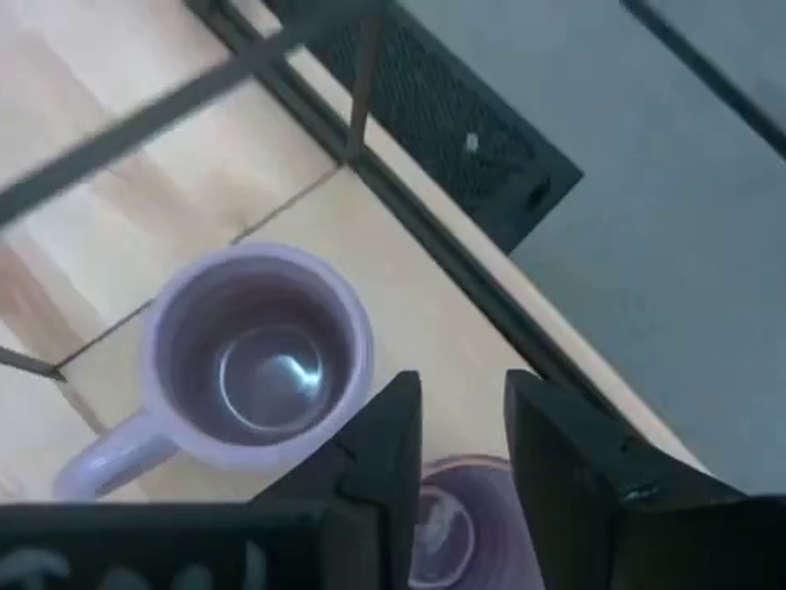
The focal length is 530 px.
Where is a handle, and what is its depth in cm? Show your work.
Location: (131, 449)
Edge pixels: (95, 442), (124, 484)
Apparent size = sqrt((124 - 95)**2 + (484 - 442)**2) = 51 px
Actual size ~ 1.8 cm
Depth = focal length * actual size / apparent size = 530 * 1.8 / 51 = 18.7 cm
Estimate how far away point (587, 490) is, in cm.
6.7
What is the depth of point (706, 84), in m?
1.59
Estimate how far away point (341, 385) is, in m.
0.20
